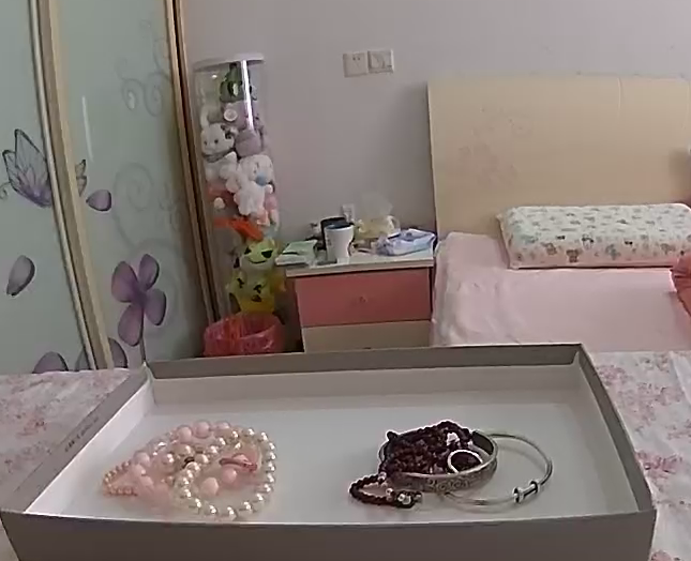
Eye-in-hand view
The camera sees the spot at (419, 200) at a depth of 2.35 meters.
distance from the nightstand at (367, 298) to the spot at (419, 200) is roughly 0.47 meters
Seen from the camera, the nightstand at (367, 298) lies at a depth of 2.09 meters.
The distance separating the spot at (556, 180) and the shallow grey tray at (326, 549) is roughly 2.09 meters.
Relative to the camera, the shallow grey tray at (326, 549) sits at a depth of 0.27 meters.
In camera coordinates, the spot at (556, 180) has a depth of 2.17 meters.
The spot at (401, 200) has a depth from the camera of 2.36 meters.
